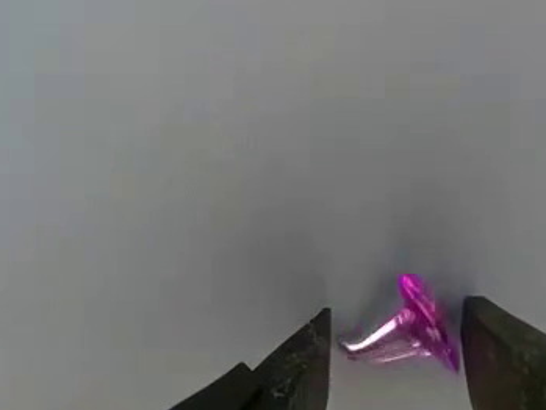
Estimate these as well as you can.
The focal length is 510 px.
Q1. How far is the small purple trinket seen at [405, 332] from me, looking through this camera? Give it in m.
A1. Around 0.10m

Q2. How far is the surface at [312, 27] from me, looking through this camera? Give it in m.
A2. Around 0.09m

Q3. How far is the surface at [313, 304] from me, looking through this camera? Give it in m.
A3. Around 0.10m

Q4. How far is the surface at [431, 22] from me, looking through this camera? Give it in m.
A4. Around 0.09m

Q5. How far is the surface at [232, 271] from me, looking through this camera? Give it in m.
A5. Around 0.10m

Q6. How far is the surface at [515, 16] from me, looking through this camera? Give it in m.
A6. Around 0.09m

